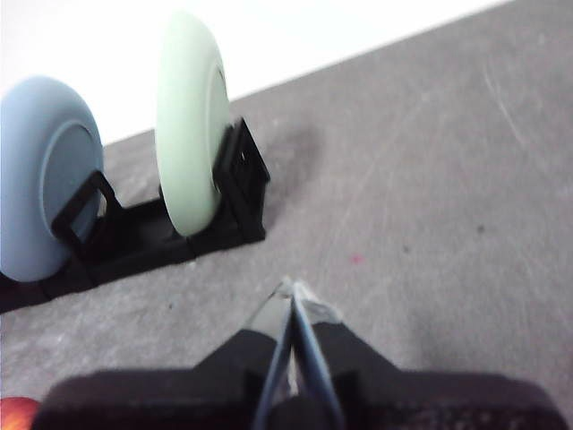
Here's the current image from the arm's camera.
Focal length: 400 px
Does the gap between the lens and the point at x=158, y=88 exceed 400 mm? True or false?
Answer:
false
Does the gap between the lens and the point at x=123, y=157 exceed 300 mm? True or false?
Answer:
true
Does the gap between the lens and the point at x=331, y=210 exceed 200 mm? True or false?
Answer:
true
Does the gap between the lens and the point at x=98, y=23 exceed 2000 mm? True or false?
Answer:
false
